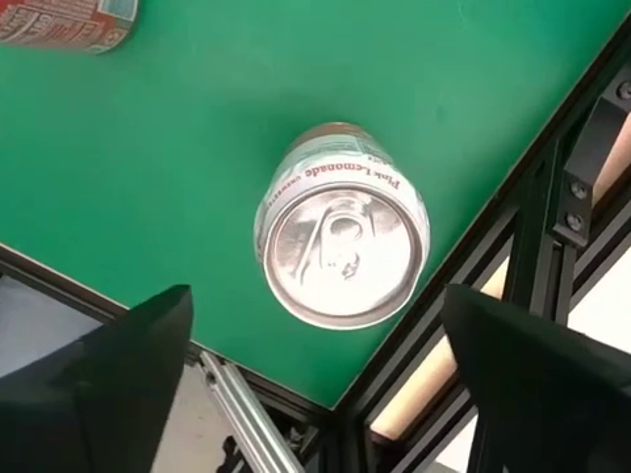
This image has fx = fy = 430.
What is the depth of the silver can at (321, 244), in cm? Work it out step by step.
True size ≈ 5.9 cm
Opposite edges: (271, 286), (405, 178)
Apparent size = √((405 - 271)² + (286 - 178)²) = 172 px
Depth = focal length · true size / apparent size = 430 · 5.9 / 172 = 14.8 cm
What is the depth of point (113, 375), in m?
0.068
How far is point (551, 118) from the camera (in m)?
0.235
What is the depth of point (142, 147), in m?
0.263
